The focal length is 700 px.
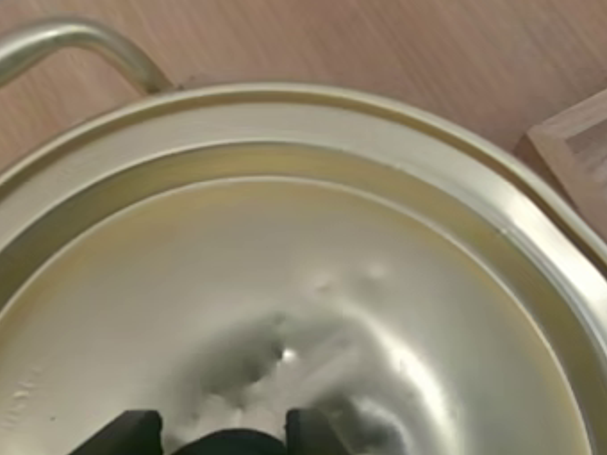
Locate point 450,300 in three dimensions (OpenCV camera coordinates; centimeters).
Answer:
(3.0, 1.5, 14.0)

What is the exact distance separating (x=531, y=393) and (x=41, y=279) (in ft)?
0.336

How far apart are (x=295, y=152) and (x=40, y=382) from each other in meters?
0.071

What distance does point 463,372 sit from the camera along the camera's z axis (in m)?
0.135

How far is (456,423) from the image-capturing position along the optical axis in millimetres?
133

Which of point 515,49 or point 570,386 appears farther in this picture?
point 515,49

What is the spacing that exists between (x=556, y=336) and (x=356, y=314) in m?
0.040

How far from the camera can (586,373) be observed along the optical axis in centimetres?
13.4

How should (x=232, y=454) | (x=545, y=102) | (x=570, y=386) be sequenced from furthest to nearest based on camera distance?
1. (x=545, y=102)
2. (x=570, y=386)
3. (x=232, y=454)

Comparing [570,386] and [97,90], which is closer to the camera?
[570,386]

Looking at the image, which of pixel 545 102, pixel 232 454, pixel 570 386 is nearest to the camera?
pixel 232 454

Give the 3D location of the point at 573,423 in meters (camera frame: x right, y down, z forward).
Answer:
(0.052, 0.038, 0.133)

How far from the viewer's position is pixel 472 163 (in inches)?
5.66

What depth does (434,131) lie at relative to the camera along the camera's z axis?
0.475 ft

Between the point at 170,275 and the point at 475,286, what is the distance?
0.063 m

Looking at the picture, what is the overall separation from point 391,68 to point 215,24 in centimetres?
6.5

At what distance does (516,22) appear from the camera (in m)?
0.238

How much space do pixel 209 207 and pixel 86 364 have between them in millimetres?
41

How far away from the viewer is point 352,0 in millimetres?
247

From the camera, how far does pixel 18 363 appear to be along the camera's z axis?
0.142 metres

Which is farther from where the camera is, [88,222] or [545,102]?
[545,102]

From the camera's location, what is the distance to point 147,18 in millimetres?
252

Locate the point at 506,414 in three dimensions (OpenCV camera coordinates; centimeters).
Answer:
(3.9, 3.7, 13.4)
